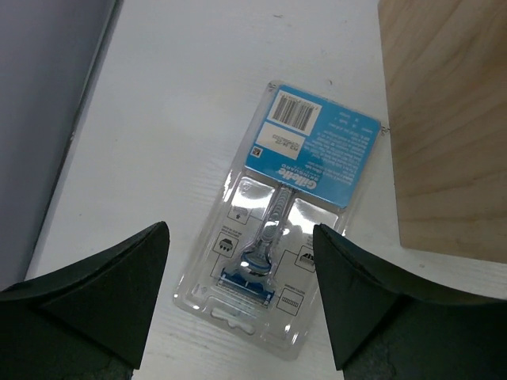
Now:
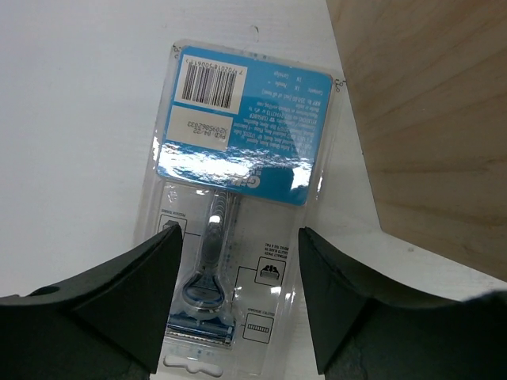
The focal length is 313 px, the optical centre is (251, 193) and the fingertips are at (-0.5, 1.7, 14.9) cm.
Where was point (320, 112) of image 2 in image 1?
[368, 145]
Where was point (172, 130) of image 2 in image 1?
[261, 138]
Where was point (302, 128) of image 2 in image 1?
[353, 154]
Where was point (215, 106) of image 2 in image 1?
[294, 127]
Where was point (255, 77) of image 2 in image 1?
[326, 113]
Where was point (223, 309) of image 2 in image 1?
[267, 276]
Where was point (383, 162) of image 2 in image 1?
[409, 189]
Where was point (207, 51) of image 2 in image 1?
[296, 90]
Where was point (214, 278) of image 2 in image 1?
[265, 252]
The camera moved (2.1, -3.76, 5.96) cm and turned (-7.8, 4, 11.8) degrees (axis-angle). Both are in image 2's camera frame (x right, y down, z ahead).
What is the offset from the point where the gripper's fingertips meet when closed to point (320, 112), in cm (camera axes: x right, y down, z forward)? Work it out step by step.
Match in image 1: (368, 145)
Lens distortion: small
Corrected for the turn = (368, 145) rotated by (7.8, -4, -11.8) degrees = (331, 81)
Parallax in y = 81 - 112 = -31 px
Pixels from centre = 81 - 193 = -112 px
Depth = (focal length × move down - pixels from centre × move ahead) / parallax = (313 × (-3.76) - (-112) × 5.96) / (-31) = (-1176.88 - (-667.52)) / (-31) = -509.36 / (-31) = 16.4 cm
Right of the camera = (x - centre x) × depth / focal length = (320 - 251) × 16.4 / 313 = 3.6 cm
Down from the camera = (y - centre y) × depth / focal length = (112 - 193) × 16.4 / 313 = -4.2 cm
From the fingertips = (right, down, depth) - fingertips = (3.6, -4.2, 16.4) - (-0.5, 1.7, 14.9) = (4.1, -5.9, 1.5) cm
Between the fingers? no
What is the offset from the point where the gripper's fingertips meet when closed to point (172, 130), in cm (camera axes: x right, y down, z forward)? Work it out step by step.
Match in image 1: (261, 138)
Lens distortion: small
Corrected for the turn = (261, 138) rotated by (7.8, -4, -11.8) degrees = (223, 94)
Parallax in x = 223 - 172 = 51 px
Pixels from centre = 223 - 251 = -28 px
Depth = (focal length × move right - pixels from centre × move ahead) / parallax = (313 × 2.1 - (-28) × 5.96) / 51 = (657.3 - (-166.88)) / 51 = 824.18 / 51 = 16.2 cm
Right of the camera = (x - centre x) × depth / focal length = (172 - 251) × 16.2 / 313 = -4.1 cm
Down from the camera = (y - centre y) × depth / focal length = (130 - 193) × 16.2 / 313 = -3.3 cm
From the fingertips = (right, down, depth) - fingertips = (-4.1, -3.3, 16.2) - (-0.5, 1.7, 14.9) = (-3.6, -5.0, 1.3) cm
Between the fingers? no
